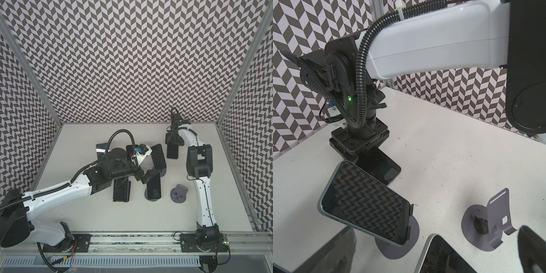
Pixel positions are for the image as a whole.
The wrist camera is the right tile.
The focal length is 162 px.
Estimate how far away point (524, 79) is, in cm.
15.3
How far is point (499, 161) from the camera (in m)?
0.461
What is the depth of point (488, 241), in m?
0.323
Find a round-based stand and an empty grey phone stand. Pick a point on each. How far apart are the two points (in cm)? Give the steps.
Round-based stand: pixel (392, 251), depth ≈ 30.4 cm
Empty grey phone stand: pixel (494, 224), depth ≈ 28.2 cm
Gap in the image plane ≈ 19.1 cm
Depth gap = 30.4 − 28.2 = 2.2 cm
Total distance = √(gap in the image plane² + depth gap²) = √(19.1² + 2.2²) = 19.2 cm
